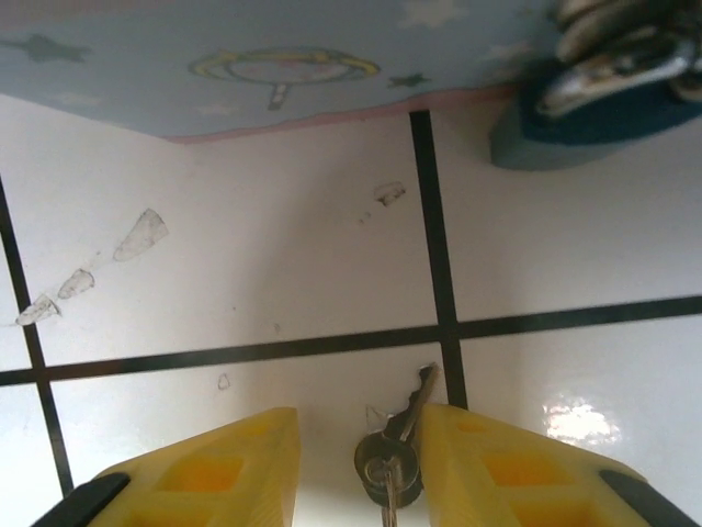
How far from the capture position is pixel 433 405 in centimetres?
8.7

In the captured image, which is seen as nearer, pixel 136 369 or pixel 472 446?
pixel 472 446

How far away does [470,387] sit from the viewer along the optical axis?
9.1cm

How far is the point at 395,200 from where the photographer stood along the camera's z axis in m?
0.088

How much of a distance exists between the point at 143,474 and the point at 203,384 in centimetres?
3.6

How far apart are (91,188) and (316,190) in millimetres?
53

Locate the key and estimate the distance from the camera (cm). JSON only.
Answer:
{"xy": [400, 434], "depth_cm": 9.4}

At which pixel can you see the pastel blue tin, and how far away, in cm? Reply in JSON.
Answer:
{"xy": [274, 55], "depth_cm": 4.6}

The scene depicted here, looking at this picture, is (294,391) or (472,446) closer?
(472,446)

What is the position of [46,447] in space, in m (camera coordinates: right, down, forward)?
(-0.077, 0.046, 0.109)

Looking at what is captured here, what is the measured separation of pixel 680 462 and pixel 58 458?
143 mm

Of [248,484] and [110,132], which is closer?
[248,484]

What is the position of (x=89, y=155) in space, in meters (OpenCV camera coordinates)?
(-0.059, -0.025, 0.097)

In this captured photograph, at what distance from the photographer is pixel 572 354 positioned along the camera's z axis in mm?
87

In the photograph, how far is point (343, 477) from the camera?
3.85 inches

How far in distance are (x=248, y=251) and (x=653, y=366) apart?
0.086m

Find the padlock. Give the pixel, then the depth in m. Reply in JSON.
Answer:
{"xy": [581, 126], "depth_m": 0.057}

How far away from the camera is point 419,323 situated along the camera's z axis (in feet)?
0.297

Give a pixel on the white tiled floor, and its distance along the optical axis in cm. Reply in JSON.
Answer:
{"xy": [219, 296], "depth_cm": 9.6}

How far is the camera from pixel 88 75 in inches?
1.82

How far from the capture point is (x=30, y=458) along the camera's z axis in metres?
0.110
